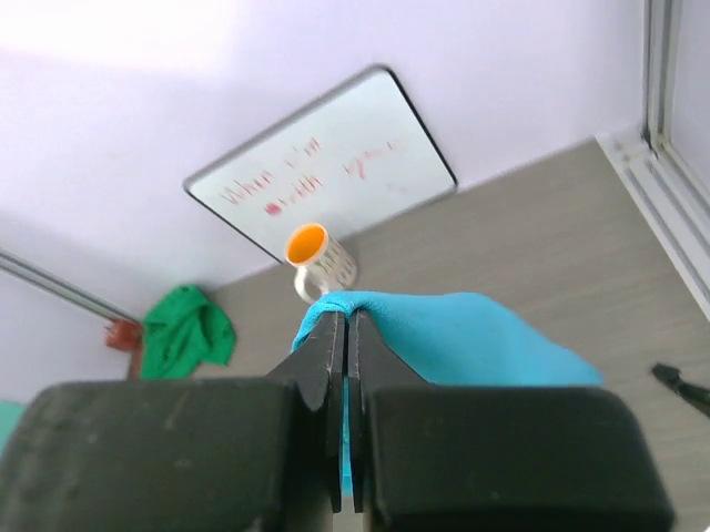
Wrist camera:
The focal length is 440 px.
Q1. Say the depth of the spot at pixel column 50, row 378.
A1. 89.2 cm

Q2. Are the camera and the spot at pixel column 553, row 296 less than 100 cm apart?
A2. yep

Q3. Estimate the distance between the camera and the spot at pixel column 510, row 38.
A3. 59.4 cm

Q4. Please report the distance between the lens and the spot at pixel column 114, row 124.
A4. 66.6 cm

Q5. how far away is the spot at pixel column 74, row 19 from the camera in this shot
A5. 54.3 cm

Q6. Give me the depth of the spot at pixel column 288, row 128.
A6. 68.2 cm

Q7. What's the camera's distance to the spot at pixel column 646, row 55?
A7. 61.8 cm

